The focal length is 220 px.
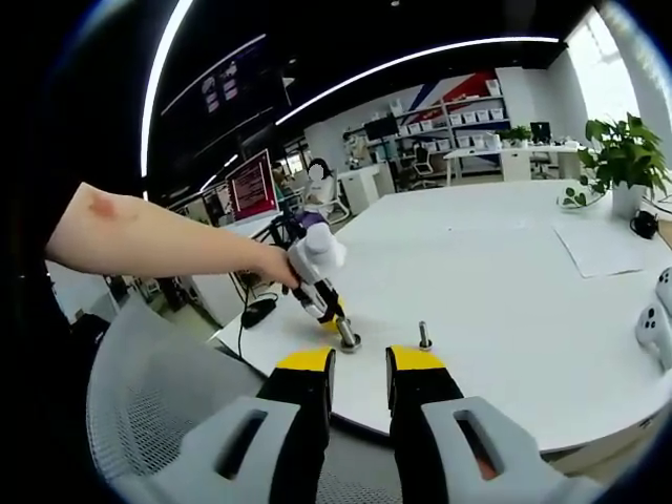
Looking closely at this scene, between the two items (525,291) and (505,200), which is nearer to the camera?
(525,291)

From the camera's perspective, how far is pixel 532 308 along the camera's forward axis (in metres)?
0.273

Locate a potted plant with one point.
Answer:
(620, 156)

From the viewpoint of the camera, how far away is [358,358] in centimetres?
33.0

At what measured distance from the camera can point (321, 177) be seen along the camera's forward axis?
2.662 m

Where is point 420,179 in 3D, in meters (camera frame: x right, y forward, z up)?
(1.428, 4.281, 1.477)

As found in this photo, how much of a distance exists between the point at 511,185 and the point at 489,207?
356 millimetres

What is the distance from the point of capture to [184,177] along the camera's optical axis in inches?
151.92

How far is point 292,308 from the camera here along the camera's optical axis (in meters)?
0.528

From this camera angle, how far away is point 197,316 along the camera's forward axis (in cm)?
235.1

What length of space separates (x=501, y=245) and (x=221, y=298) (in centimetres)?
219.7

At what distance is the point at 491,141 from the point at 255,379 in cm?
351.2

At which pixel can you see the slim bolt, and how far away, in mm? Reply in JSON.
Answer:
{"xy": [423, 336], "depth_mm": 290}

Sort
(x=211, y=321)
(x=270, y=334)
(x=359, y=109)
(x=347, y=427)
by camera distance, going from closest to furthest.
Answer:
(x=347, y=427) < (x=270, y=334) < (x=211, y=321) < (x=359, y=109)

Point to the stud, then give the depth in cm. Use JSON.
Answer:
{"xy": [349, 338], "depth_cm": 34.2}

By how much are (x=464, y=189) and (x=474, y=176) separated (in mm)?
4046

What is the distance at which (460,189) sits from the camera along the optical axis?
3.322ft

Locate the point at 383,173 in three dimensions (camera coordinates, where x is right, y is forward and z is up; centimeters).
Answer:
(61.1, 401.5, 145.4)

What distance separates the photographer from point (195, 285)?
66.46 inches

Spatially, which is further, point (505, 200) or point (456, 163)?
point (456, 163)
